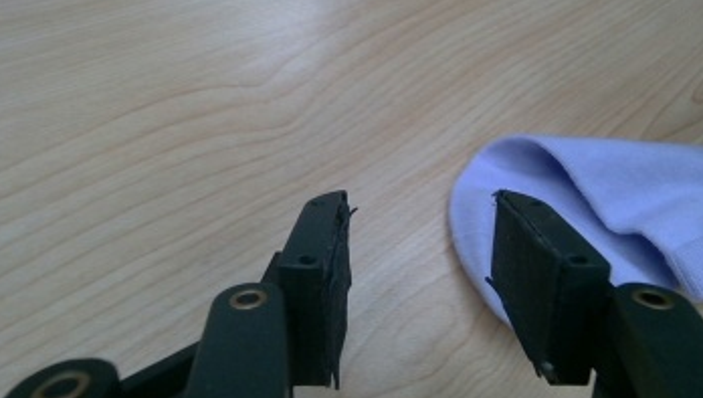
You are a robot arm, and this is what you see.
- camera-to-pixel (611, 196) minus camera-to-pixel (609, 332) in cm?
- 8.5cm
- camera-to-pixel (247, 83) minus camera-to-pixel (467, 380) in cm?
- 5.9cm
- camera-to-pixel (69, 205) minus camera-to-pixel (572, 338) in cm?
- 7.7cm
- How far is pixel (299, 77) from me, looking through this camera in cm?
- 19.0cm
